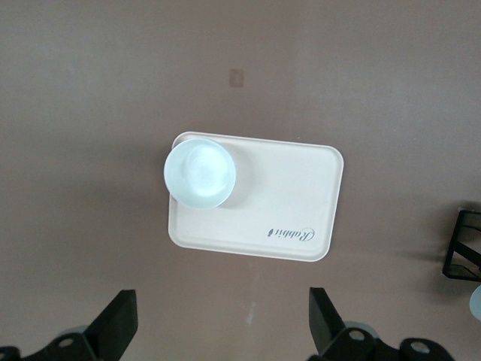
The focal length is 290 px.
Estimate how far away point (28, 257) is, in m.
0.600
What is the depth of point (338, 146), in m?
0.516
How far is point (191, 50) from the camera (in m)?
0.497
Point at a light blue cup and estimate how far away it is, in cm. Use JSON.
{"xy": [199, 168], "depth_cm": 52.6}
